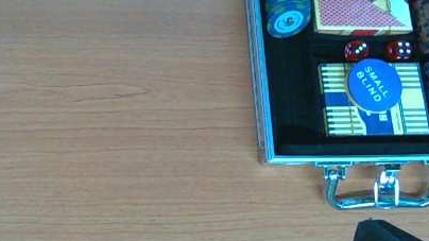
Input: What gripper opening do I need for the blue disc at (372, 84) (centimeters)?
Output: 4.8 cm.
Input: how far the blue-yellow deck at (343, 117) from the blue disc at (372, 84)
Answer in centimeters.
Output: 3.8 cm.
